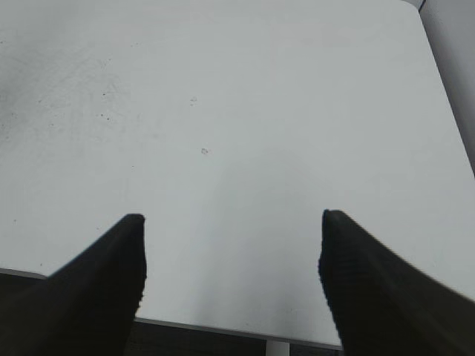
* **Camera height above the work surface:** 0.33 metres.
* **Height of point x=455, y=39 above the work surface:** 0.02 metres.
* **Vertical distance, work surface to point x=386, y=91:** 0.00 metres.
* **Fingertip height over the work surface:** 0.22 metres.
